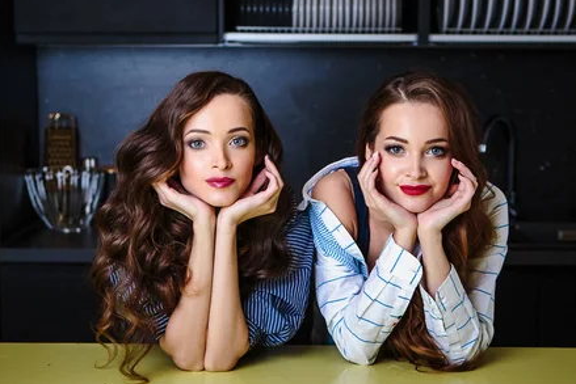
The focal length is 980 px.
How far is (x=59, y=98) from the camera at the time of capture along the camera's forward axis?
3.23 meters

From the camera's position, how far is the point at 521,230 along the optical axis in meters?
3.06

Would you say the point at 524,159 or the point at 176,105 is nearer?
the point at 176,105

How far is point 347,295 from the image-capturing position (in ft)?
5.24

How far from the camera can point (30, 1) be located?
112 inches

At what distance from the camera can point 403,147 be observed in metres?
1.53

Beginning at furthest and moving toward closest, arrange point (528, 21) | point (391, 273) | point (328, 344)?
point (528, 21)
point (328, 344)
point (391, 273)

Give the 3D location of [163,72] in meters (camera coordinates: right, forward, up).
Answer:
(-0.41, 3.22, 0.39)

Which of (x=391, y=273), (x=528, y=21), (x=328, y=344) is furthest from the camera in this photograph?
(x=528, y=21)

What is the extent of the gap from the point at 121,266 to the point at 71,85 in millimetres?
1800

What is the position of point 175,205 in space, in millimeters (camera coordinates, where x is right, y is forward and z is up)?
(-174, 1518, -20)

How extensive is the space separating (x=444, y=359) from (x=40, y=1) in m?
1.81

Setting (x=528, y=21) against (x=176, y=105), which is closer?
(x=176, y=105)

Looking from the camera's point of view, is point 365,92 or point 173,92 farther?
point 365,92

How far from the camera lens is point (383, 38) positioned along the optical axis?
2827mm

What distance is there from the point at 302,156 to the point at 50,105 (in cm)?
84

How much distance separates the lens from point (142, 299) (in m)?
1.53

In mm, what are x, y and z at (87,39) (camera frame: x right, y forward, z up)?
(-583, 2863, 442)

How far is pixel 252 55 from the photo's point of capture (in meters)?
3.19

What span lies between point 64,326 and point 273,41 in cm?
100

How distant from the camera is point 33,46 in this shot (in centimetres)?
316

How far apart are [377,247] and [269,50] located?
63.8 inches

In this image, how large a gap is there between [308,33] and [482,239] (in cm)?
138
